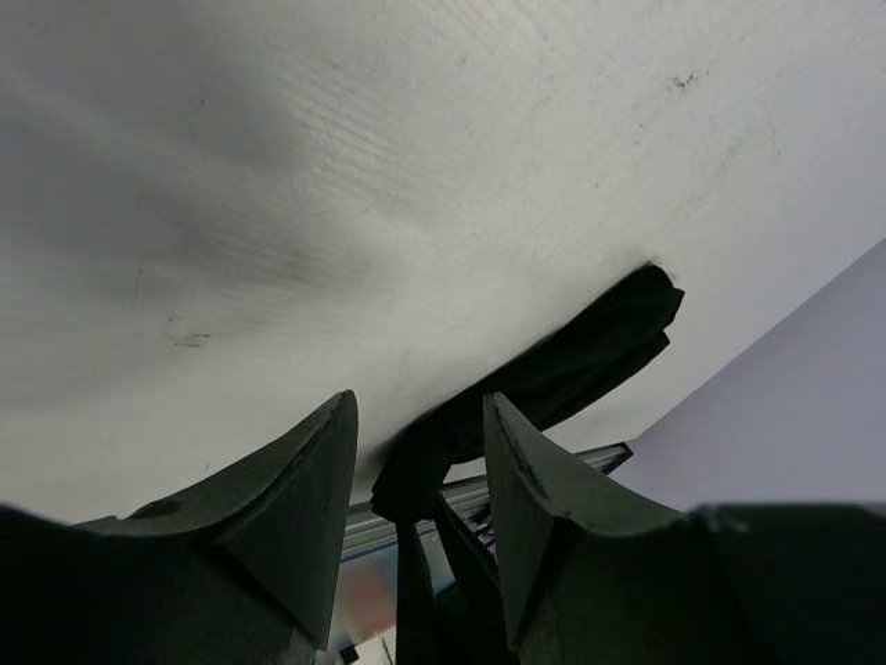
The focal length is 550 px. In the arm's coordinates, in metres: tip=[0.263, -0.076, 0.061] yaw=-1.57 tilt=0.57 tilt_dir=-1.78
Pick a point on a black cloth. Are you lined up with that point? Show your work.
Black cloth: at (558, 377)
Spot straight below the gripper: (340, 276)
Offset right in the image: about 0.112 m
Offset up in the image: about -0.155 m
Image right, in the arm's axes = (cos(yaw), sin(yaw)) = (cos(-1.57), sin(-1.57)) = (0.001, -1.000)
Image up, in the arm's axes = (-sin(yaw), cos(yaw)) = (1.000, 0.001)
Move = offset right * image right + offset up * image up = 0.112 * (0.001, -1.000) + (-0.155) * (1.000, 0.001) = (-0.155, -0.112) m
Goal = tip + move = (0.263, -0.076) + (-0.155, -0.112) = (0.108, -0.188) m
Length of the move = sqrt((-0.155)^2 + (-0.112)^2) = 0.191 m
Lined up (within 0.02 m)? 0.191 >= 0.02, so no
